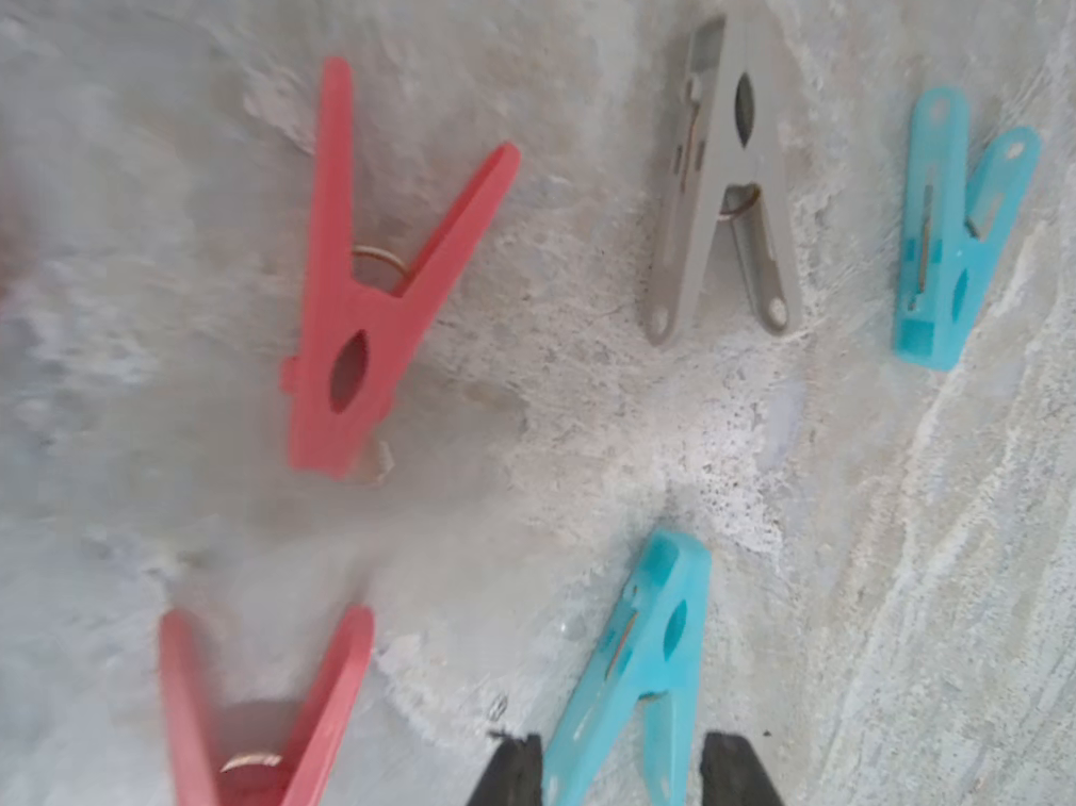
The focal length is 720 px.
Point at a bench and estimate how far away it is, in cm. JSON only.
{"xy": [1014, 568], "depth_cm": 20.4}
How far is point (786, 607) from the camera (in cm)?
16.7
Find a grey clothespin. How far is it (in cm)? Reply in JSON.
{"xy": [727, 178], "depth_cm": 12.9}
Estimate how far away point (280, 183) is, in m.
0.108
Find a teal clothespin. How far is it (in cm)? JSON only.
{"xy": [646, 656], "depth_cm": 13.7}
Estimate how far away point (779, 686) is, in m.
0.169
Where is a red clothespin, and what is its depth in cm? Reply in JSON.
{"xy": [368, 317], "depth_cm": 10.5}
